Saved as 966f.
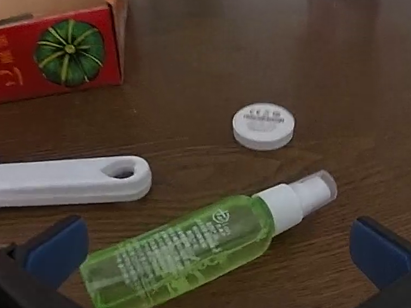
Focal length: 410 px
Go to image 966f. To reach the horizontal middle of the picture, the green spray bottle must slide right.
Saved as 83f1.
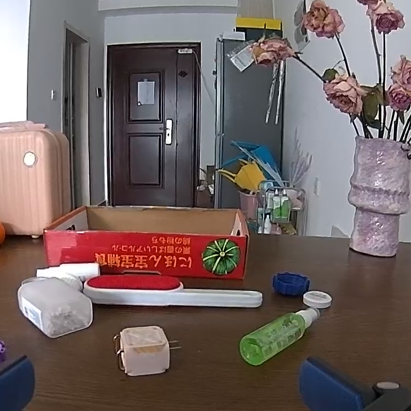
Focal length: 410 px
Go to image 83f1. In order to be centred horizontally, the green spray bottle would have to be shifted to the left.
